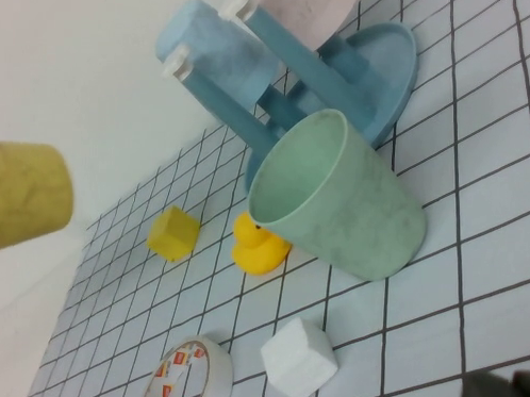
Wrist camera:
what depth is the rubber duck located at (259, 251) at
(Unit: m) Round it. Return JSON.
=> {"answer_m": 0.44}
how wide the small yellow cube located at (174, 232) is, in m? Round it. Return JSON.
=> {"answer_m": 0.04}
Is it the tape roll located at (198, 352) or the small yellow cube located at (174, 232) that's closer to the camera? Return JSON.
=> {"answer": "tape roll"}
